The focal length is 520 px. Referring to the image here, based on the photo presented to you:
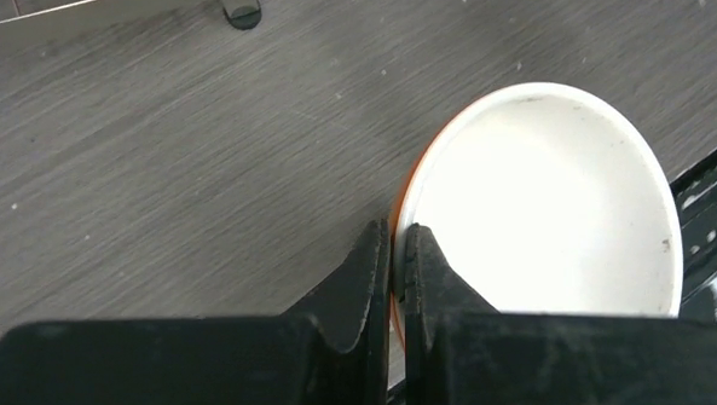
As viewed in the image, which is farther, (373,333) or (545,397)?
(373,333)

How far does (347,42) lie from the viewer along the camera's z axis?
1.131ft

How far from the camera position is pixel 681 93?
357 mm

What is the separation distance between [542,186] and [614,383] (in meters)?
0.171

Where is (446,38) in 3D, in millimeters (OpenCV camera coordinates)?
(61, -113, 349)

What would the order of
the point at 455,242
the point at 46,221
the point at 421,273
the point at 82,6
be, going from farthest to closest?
the point at 46,221, the point at 82,6, the point at 455,242, the point at 421,273

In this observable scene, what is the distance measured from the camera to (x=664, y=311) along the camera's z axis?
180 mm

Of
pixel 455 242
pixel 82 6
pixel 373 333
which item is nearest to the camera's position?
pixel 373 333

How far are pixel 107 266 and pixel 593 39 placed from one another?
1.163 ft

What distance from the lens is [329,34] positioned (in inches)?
13.57

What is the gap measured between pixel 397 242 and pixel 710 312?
0.320m

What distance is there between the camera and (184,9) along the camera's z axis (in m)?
0.340

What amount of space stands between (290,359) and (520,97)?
14.6cm

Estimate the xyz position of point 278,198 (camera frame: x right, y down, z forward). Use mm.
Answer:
(-49, -3, 335)

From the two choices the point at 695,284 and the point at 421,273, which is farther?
the point at 695,284

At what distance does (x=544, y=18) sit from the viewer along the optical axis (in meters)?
0.355

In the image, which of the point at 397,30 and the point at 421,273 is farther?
the point at 397,30

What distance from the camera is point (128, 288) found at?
326mm

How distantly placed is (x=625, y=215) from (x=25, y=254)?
325mm

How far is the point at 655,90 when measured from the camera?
1.167 feet

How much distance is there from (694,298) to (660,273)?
0.660ft

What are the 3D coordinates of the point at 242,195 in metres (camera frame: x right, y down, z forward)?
(-0.071, -0.005, 0.333)

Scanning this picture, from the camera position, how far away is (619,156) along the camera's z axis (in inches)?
7.19
